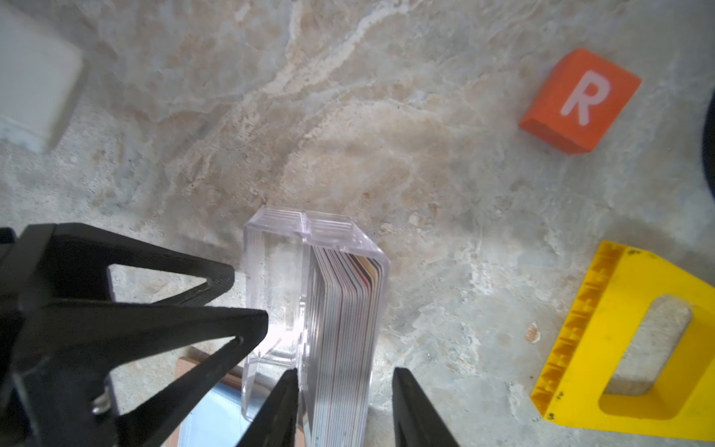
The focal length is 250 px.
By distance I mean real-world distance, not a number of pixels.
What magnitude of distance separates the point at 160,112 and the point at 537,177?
227 millimetres

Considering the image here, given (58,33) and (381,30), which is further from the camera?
(58,33)

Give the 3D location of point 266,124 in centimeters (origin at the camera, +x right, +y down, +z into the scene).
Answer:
(-4.8, -6.5, 15.1)

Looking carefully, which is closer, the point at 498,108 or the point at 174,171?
the point at 498,108

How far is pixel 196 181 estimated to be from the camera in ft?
0.547

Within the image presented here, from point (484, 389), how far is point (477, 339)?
0.033m

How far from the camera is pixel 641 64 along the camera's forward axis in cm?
11.5

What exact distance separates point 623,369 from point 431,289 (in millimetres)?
113

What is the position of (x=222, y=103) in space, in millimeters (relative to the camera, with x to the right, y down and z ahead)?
(-75, -79, 154)

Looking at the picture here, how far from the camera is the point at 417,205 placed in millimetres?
144

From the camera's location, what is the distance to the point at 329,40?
0.136 metres

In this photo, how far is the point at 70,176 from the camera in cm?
18.4

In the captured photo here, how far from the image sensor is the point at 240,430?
7.35 inches

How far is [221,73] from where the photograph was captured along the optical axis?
0.492 ft

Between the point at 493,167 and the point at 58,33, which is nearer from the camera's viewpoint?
the point at 493,167

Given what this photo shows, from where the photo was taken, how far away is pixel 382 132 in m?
0.140

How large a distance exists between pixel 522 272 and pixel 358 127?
12.0cm
